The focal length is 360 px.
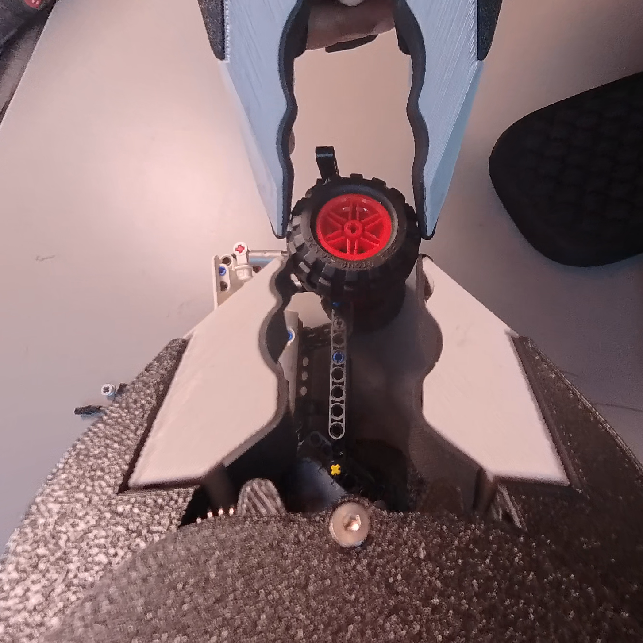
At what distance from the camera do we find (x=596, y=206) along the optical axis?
213mm

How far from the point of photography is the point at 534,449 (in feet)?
0.211

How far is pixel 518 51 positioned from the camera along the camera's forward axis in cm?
27.2

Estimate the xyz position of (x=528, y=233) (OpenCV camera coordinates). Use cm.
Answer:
(14.6, -6.2, 23.0)

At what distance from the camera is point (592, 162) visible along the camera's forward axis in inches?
8.67

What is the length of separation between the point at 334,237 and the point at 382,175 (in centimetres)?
15.2

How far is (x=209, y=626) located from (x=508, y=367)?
72mm

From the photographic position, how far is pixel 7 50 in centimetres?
35.9

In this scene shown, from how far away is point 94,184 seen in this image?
305 mm

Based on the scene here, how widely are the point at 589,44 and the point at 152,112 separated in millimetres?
379

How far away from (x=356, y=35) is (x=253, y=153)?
8.8cm

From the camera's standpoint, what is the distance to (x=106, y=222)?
0.966 ft

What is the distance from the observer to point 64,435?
0.847 feet

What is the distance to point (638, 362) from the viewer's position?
0.206m

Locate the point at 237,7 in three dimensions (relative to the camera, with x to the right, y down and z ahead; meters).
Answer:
(-0.026, -0.102, 0.112)

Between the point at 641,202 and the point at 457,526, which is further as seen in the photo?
the point at 641,202

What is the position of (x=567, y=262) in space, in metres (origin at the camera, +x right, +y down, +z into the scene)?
(0.168, -0.041, 0.222)

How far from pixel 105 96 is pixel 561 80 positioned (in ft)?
1.289
